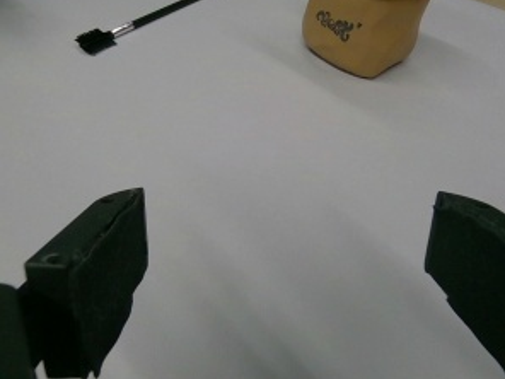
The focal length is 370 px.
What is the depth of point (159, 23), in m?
0.328
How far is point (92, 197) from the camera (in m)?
0.200
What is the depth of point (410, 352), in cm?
14.7
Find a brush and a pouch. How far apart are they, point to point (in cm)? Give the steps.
Brush: at (147, 17), depth ≈ 33.4 cm
Pouch: at (367, 21), depth ≈ 24.2 cm
Offset in the image plane ≈ 17.5 cm
Depth offset = 33.4 - 24.2 = 9.2 cm
Distance = sqrt(offset in the image plane^2 + depth offset^2) = sqrt(17.5^2 + 9.2^2) = 19.8 cm
